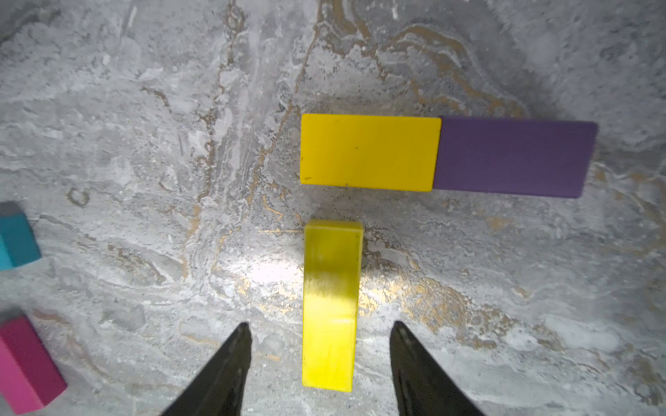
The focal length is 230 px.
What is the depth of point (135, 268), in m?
0.147
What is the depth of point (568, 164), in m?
0.098
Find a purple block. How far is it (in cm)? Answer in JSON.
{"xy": [511, 157], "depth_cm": 10.0}
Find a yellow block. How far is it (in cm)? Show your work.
Position in the image: (332, 306)
Edge pixels: (303, 304), (358, 307)
Size in the image = √((358 − 303)² + (307 − 304)²) = 55 px
Physical size ≈ 2.9 cm
Depth = focal length × physical size / size in the image = 230 × 2.9 / 55 = 12.1 cm
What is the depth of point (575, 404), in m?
0.133
